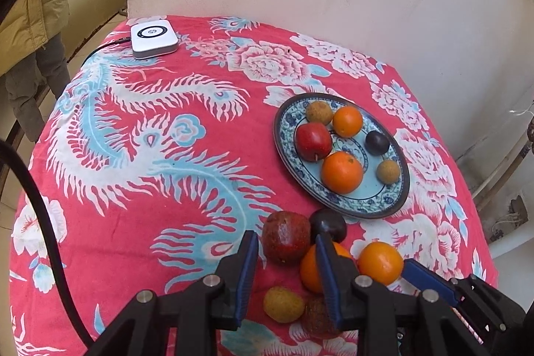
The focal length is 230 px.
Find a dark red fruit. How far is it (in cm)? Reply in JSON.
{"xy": [286, 236], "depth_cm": 12.8}
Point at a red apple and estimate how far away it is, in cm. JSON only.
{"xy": [313, 141], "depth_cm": 17.3}
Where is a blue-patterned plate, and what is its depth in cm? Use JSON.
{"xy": [369, 213], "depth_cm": 17.3}
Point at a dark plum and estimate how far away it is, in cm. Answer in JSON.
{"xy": [328, 225], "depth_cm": 14.7}
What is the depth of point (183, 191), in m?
0.147
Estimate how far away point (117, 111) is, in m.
0.158
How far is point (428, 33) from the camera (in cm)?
34.6
